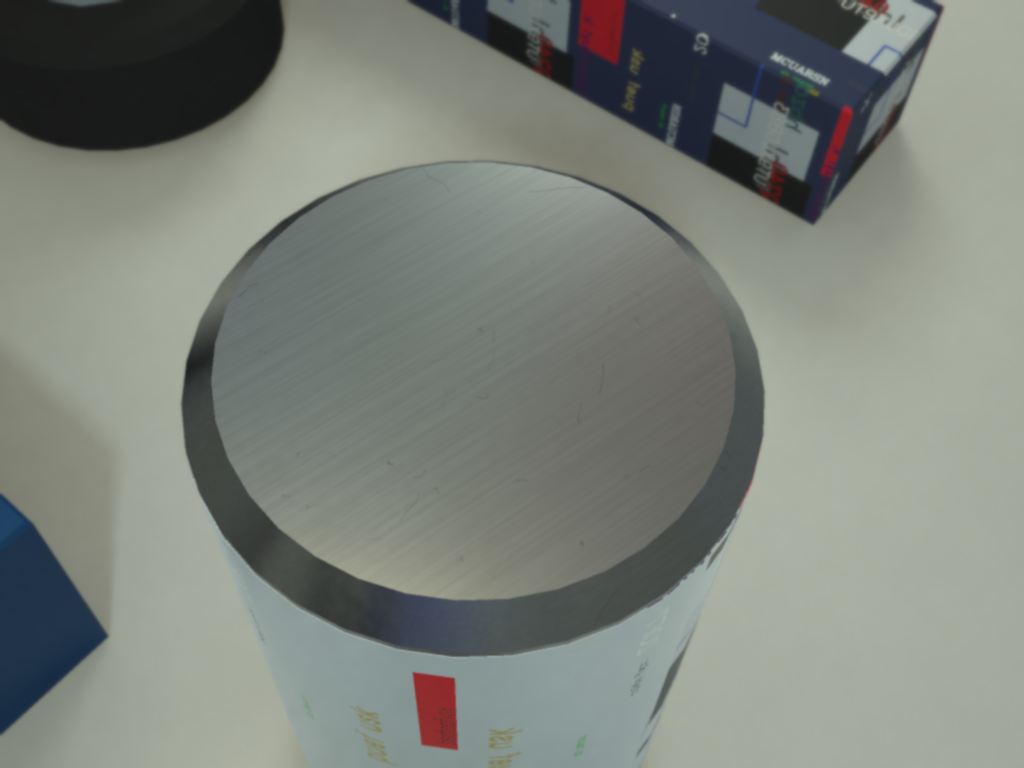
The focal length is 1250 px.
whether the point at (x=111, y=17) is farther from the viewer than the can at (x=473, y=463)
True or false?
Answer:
True.
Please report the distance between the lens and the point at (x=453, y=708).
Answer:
~5.5 in.
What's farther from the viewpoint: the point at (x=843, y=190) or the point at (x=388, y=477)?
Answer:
The point at (x=843, y=190).
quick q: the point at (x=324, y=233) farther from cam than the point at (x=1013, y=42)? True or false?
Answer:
False.
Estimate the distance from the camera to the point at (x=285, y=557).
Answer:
~5.0 in.
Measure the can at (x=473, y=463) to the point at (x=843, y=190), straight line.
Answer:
~8.3 in.
